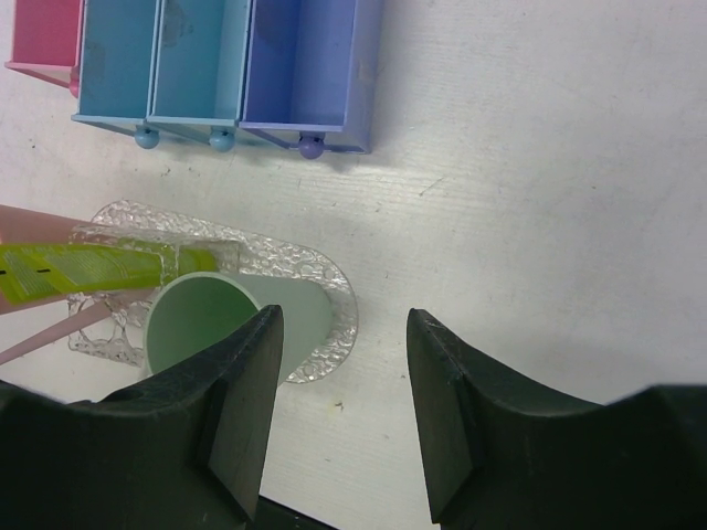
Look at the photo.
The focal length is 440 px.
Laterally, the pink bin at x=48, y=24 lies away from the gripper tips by 26 cm to the left.
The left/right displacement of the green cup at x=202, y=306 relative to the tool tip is 9 cm to the left.
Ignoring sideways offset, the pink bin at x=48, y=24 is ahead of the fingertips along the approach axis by 31 cm.
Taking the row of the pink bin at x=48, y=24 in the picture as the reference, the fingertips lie below it.
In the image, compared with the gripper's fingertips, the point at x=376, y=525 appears lower.
